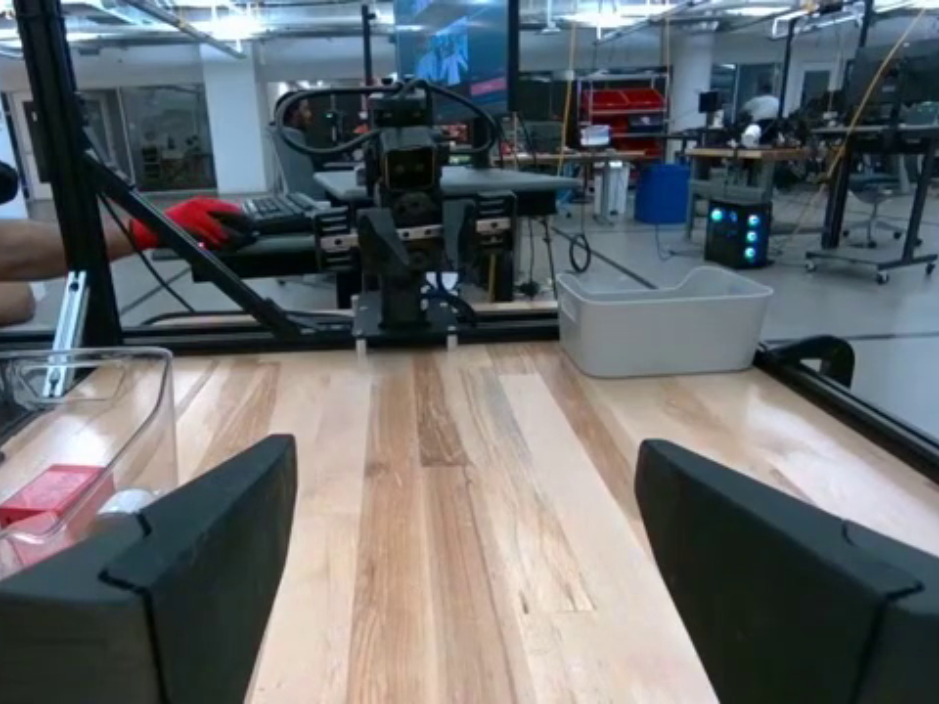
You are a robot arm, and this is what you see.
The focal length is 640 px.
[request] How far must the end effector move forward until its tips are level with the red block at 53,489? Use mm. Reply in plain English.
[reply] About 257 mm, forward only.
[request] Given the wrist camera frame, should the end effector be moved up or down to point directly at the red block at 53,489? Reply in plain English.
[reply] Down.
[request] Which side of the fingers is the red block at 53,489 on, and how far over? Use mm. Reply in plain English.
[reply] 242 mm to the left or so.
